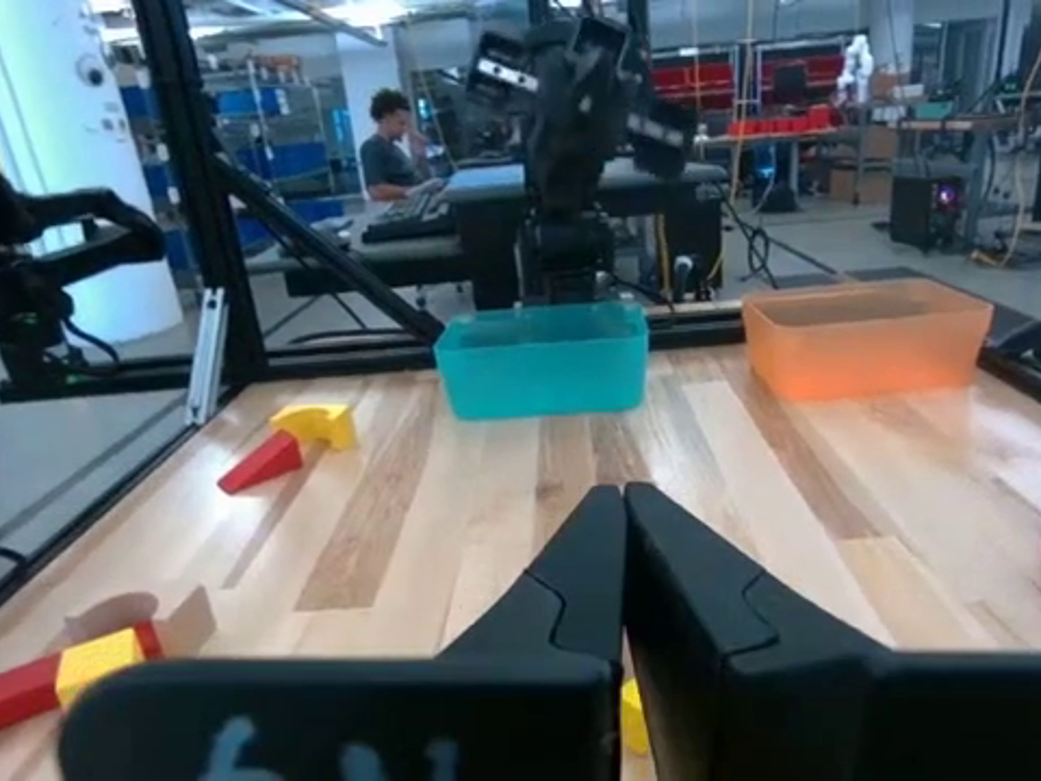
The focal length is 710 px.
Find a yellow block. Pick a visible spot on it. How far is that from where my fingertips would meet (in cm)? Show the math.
Where the fingertips would meet: at (621, 515), depth ≈ 10.9 cm
Yellow block: at (315, 421), depth ≈ 59.2 cm
Forward = object depth − fingertip depth = 59.2 − 10.9 = 48.3 cm
Right of the fingertips ≈ -20.9 cm
Down from the fingertips ≈ 0.4 cm
Distance = √(forward² + right² + down²) = √(48.3² + (-20.9)² + 0.4²) = 52.6 cm
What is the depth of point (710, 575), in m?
0.074
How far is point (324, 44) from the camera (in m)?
4.366
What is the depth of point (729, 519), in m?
0.440
